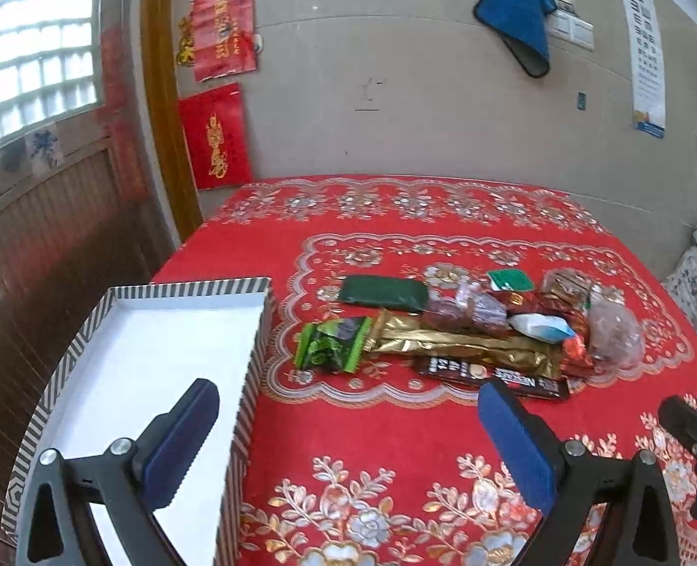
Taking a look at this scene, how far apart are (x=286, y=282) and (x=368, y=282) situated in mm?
99

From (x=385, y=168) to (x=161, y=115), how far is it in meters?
0.56

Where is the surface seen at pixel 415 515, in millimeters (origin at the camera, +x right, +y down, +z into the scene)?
(44, 150, 154)

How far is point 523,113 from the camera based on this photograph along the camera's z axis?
22.57 inches

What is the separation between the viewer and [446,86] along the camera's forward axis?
0.56 m

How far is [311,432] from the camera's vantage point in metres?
0.21

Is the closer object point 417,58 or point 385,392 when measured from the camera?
point 385,392

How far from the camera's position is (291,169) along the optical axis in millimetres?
702

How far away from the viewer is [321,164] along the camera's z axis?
69.2 centimetres

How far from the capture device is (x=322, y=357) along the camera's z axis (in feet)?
0.80

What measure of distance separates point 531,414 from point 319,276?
310 millimetres

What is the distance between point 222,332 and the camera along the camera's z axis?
0.953ft

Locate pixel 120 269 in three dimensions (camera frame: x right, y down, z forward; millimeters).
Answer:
(-490, -35, 530)

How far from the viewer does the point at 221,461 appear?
7.24 inches

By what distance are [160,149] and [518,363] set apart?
79.0 cm

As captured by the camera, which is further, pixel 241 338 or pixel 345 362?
pixel 241 338

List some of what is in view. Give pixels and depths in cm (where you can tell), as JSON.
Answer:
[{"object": "dark green packet", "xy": [384, 291], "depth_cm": 32.6}, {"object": "green wrapper", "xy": [334, 347], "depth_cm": 24.0}, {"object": "dark Nescafe stick", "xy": [496, 374]}, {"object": "long gold packet", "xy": [460, 347], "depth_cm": 24.2}]

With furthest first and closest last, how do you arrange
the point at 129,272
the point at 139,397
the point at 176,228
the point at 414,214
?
1. the point at 176,228
2. the point at 129,272
3. the point at 414,214
4. the point at 139,397
